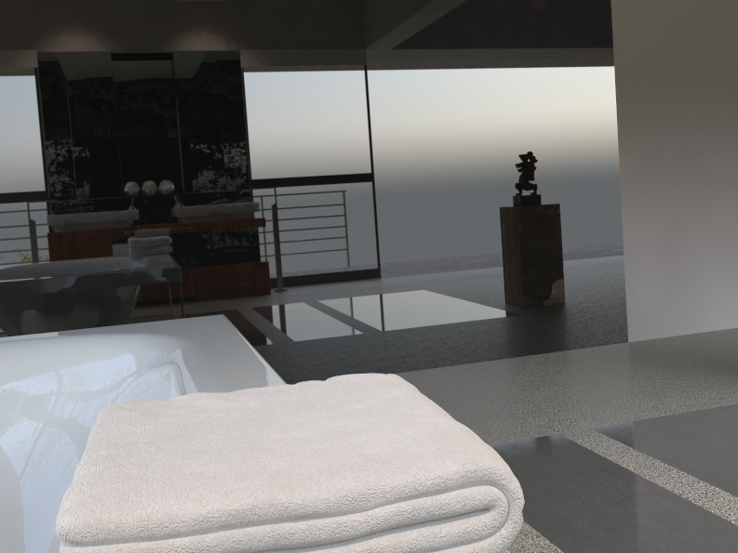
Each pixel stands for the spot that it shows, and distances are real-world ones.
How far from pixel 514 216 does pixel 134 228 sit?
1740 mm

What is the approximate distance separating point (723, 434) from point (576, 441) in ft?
1.51

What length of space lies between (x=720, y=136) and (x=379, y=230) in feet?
6.33

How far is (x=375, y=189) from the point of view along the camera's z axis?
374 centimetres

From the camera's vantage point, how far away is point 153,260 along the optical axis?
11.5 feet

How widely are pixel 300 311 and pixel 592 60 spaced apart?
1889mm

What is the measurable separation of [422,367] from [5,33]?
2261 mm

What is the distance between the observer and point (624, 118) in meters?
4.07

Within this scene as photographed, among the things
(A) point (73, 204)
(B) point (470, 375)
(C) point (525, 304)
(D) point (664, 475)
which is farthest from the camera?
(C) point (525, 304)

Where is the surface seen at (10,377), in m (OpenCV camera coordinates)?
(-0.89, 0.25, 2.11)

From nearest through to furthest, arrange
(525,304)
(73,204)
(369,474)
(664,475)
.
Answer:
1. (369,474)
2. (664,475)
3. (73,204)
4. (525,304)

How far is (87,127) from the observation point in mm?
3396

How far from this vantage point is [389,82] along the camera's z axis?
3725 millimetres

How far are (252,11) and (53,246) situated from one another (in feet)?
4.23

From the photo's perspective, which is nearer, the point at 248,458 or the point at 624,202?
the point at 248,458

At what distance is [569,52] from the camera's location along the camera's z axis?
3.96m

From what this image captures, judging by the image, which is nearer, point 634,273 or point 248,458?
point 248,458

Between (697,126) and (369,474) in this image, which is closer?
(369,474)

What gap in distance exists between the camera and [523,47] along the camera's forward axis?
153 inches

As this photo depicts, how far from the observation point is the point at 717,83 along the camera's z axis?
420 cm

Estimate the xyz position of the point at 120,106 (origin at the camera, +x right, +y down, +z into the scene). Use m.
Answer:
(-1.02, -0.70, 3.42)

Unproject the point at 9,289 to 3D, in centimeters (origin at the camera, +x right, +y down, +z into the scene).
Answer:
(-143, 5, 336)

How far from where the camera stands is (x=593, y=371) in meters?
3.58
